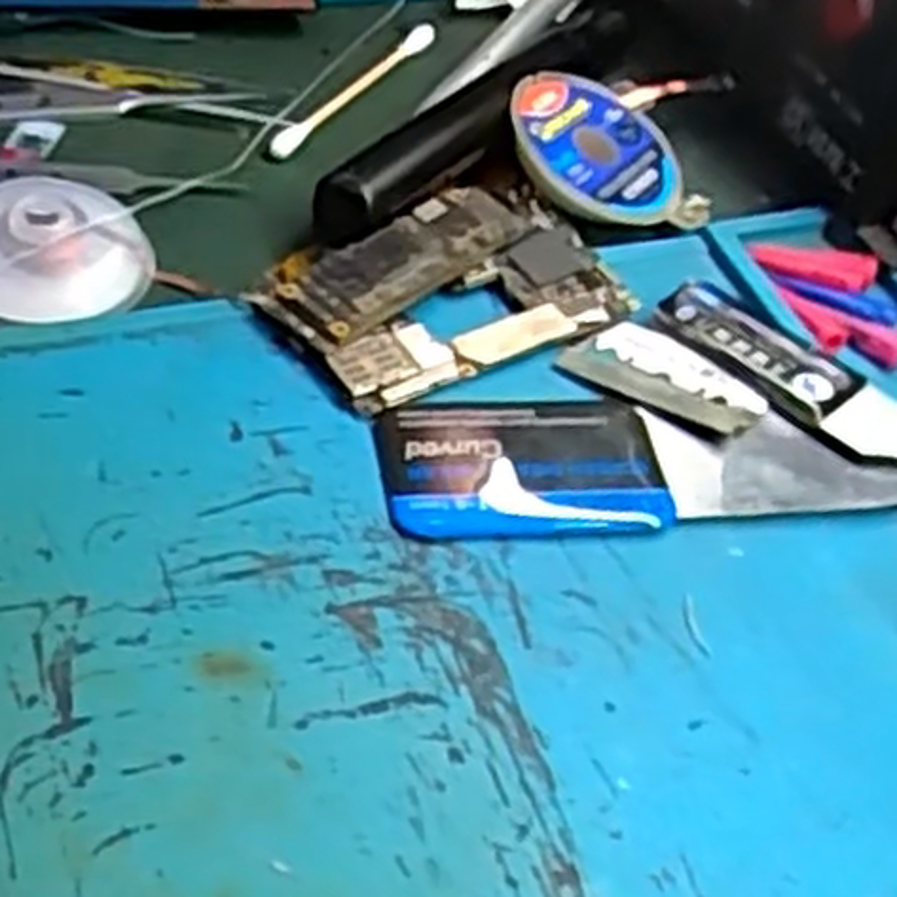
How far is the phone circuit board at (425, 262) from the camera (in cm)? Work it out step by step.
Opposite edges: (245, 298), (634, 306)
Physical size ≈ 8.3 cm
Size in pixels = √((634 − 245)² + (306 − 298)²) = 389 px
Focal length ≈ 1340 px
Distance = focal length × physical size ÷ size in pixels = 1340 × 8.3 ÷ 389 = 28.6 cm
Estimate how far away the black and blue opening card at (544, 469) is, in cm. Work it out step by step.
Opposite edges: (380, 472), (660, 465)
Physical size ≈ 5.5 cm
Size in pixels = √((660 − 380)² + (472 − 465)²) = 280 px
Distance = focal length × physical size ÷ size in pixels = 1340 × 5.5 ÷ 280 = 26.3 cm
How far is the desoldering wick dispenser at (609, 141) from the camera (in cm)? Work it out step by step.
Opposite edges: (517, 84), (707, 219)
Physical size ≈ 5.5 cm
Size in pixels = √((707 − 517)² + (219 − 84)²) = 233 px
Distance = focal length × physical size ÷ size in pixels = 1340 × 5.5 ÷ 233 = 31.6 cm
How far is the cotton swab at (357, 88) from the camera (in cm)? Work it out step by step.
Opposite edges: (267, 157), (434, 25)
Physical size ≈ 5.4 cm
Size in pixels = √((434 − 267)² + (157 − 25)²) = 213 px
Distance = focal length × physical size ÷ size in pixels = 1340 × 5.4 ÷ 213 = 34.0 cm
